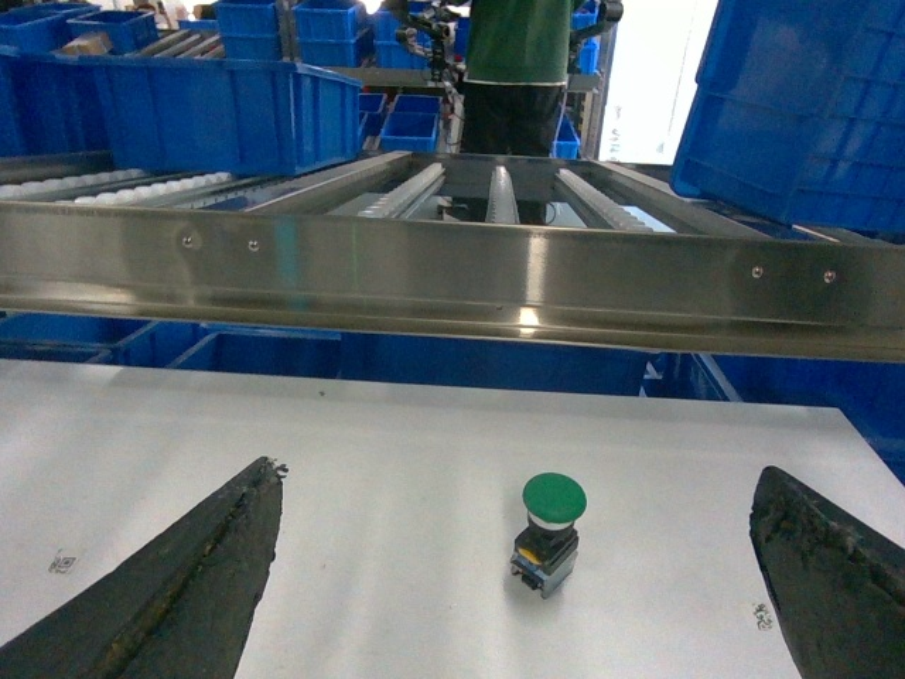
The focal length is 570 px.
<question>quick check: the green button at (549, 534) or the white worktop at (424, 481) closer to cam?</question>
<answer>The green button is closer.</answer>
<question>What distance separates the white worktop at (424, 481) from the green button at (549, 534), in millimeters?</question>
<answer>That's roughly 141 mm.</answer>
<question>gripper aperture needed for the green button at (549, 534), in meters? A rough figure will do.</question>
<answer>Looks like 0.04 m.</answer>
